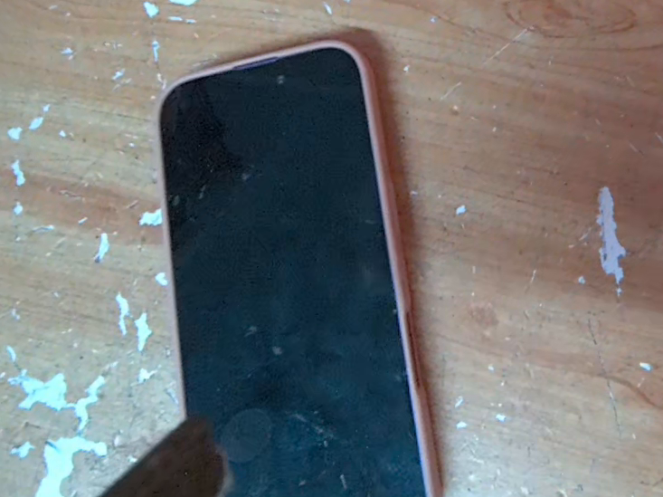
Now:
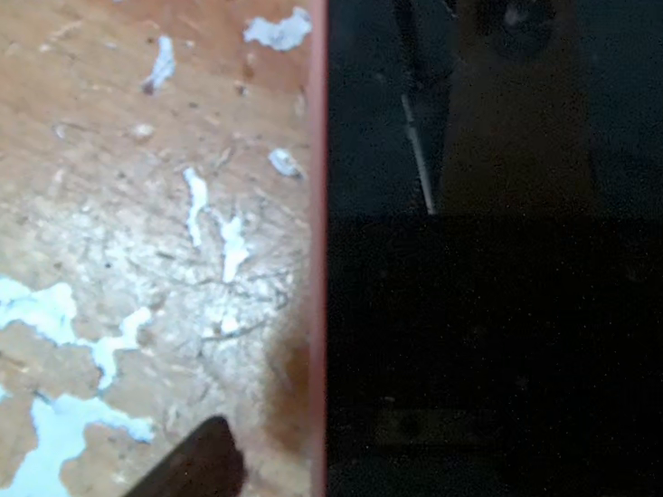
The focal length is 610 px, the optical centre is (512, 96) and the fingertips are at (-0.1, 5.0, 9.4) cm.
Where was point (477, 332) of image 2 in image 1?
[256, 335]
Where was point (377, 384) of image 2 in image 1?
[210, 381]
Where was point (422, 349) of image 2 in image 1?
[231, 351]
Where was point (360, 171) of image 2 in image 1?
[189, 269]
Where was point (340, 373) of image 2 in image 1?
[192, 382]
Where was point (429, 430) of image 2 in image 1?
[239, 394]
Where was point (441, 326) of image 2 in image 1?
[238, 336]
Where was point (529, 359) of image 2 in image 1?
[284, 342]
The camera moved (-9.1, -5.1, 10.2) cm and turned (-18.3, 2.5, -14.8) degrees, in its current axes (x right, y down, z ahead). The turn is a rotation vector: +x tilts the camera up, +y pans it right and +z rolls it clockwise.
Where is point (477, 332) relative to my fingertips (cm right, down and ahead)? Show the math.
In image 1: (256, 335)
Lens distortion: small
With the camera's turn undone = (256, 335) rotated by (18.3, -2.5, 14.8) degrees = (212, 61)
Disparity in y = 61 − 332 = -271 px
Pixels from centre = 61 − 96 = -35 px
Depth = (focal length × move down − pixels from centre × move ahead) ÷ disparity = (610 × (-5.1) − (-35) × 10.2) ÷ (-271) = (-3111 − (-357)) ÷ (-271) = -2754 ÷ (-271) = 10.2 cm
Right of the camera ≈ -0.6 cm
Down from the camera ≈ 3.7 cm
Offset = (right, down, depth) − fingertips = (-0.6, 3.7, 10.2) − (-0.1, 5.0, 9.4) = (-0.5, -1.3, 0.8) cm
Between the fingers? maybe
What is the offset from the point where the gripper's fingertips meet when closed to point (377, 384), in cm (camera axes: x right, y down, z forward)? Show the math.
In image 1: (210, 381)
Lens distortion: small
With the camera's turn undone = (210, 381) rotated by (18.3, -2.5, 14.8) degrees = (163, 91)
Disparity in y = 91 − 384 = -293 px
Pixels from centre = 91 − 96 = -5 px
Depth = (focal length × move down − pixels from centre × move ahead) ÷ disparity = (610 × (-5.1) − (-5) × 10.2) ÷ (-293) = (-3111 − (-51)) ÷ (-293) = -3060 ÷ (-293) = 10.4 cm
Right of the camera ≈ -2.3 cm
Down from the camera ≈ 4.6 cm
Offset = (right, down, depth) − fingertips = (-2.3, 4.6, 10.4) − (-0.1, 5.0, 9.4) = (-2.2, -0.4, 1.0) cm
Between the fingers? maybe
